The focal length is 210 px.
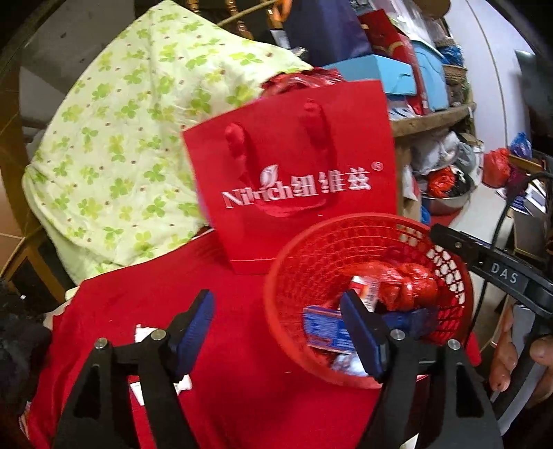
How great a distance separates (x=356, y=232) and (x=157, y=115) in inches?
38.78

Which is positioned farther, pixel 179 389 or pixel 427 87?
pixel 427 87

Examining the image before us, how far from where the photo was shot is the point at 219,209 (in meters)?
0.40

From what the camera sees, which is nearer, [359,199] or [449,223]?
[359,199]

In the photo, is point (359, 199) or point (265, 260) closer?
point (359, 199)

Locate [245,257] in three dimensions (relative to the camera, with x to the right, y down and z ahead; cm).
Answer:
(-6.3, 4.3, 43.8)

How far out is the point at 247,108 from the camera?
274 mm

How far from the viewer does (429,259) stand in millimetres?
230

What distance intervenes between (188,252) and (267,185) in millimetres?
444

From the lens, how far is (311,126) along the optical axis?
26.2 centimetres

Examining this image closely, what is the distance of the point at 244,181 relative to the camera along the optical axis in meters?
0.34

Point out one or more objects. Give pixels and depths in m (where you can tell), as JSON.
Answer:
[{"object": "white scrap", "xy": [142, 333]}, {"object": "red paper gift bag", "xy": [290, 179], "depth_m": 0.331}, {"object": "red mesh basket", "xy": [321, 242]}, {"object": "blue carton", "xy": [325, 327], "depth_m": 0.240}, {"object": "crumpled red plastic bag", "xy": [411, 286], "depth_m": 0.210}, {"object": "green-patterned quilt", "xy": [120, 145], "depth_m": 0.729}]

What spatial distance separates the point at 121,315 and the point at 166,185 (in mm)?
613

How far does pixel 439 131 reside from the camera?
2.439 feet

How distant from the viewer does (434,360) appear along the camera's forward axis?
0.06 meters

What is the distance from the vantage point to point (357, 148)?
0.27 meters

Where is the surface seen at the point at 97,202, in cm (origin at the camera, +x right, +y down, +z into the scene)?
(-83.2, -15.8, 72.0)
